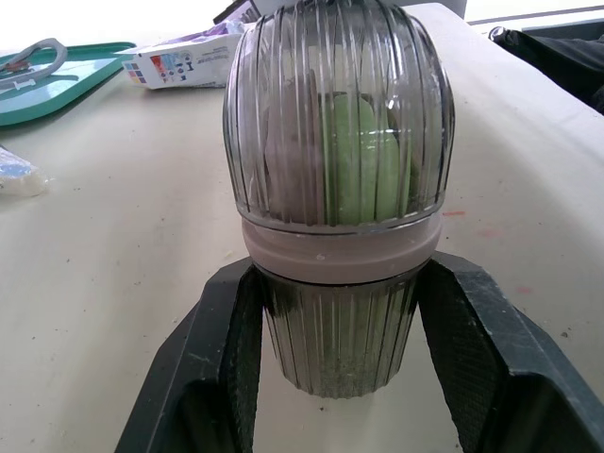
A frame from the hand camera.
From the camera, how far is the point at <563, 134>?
around 243 mm

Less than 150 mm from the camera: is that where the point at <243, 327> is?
yes

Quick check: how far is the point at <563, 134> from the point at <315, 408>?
around 239 mm

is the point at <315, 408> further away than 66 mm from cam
yes

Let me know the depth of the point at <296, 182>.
around 66 mm

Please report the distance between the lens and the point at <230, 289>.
around 74 mm

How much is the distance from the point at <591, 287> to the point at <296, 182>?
around 152 mm

